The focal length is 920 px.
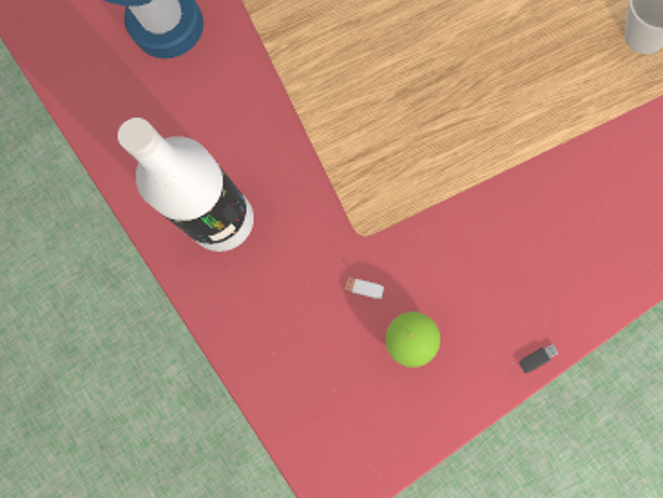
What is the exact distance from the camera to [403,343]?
98.2 centimetres

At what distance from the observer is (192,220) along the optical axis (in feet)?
3.090

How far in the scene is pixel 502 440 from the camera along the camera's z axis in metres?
1.663

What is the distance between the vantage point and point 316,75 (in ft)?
3.658
